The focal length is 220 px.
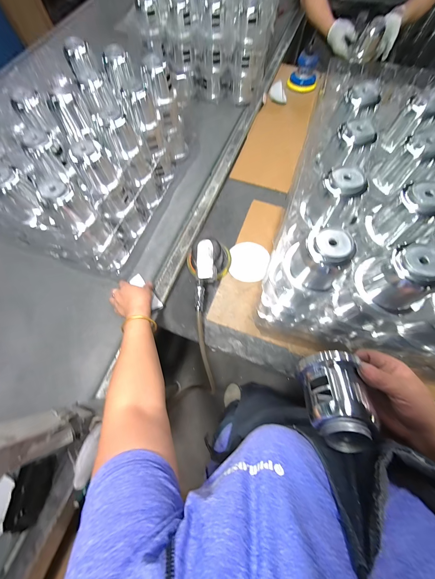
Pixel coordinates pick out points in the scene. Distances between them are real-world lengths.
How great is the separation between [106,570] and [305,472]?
0.157m

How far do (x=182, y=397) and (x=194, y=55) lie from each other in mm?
1482

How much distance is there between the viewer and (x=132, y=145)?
51.1 cm

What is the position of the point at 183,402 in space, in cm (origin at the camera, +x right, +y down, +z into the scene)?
(-18.3, 61.0, 118.0)

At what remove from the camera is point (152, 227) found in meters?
0.629

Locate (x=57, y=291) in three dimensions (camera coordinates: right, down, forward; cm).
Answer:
(-41.1, 0.4, 56.1)

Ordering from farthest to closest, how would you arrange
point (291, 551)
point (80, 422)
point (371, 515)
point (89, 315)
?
point (89, 315)
point (80, 422)
point (371, 515)
point (291, 551)

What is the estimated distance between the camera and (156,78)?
1.830 ft

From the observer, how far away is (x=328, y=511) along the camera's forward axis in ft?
0.558

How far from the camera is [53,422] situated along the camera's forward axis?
31.1 centimetres

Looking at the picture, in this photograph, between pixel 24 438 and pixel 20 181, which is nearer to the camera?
pixel 24 438

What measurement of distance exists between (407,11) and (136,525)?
5.690ft

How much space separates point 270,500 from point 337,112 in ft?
1.968

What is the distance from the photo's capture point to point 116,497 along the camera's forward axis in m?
0.183

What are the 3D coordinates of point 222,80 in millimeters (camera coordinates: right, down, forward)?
(17, -792, 829)

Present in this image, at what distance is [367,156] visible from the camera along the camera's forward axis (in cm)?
36.8

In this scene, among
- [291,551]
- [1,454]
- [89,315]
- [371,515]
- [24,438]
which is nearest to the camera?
[291,551]

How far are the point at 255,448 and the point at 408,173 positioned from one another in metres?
0.469

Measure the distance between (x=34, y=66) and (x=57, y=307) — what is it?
2.263 ft

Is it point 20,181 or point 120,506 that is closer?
point 120,506

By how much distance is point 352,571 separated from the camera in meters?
0.138

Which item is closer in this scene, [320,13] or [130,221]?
[130,221]

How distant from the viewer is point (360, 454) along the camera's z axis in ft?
0.793
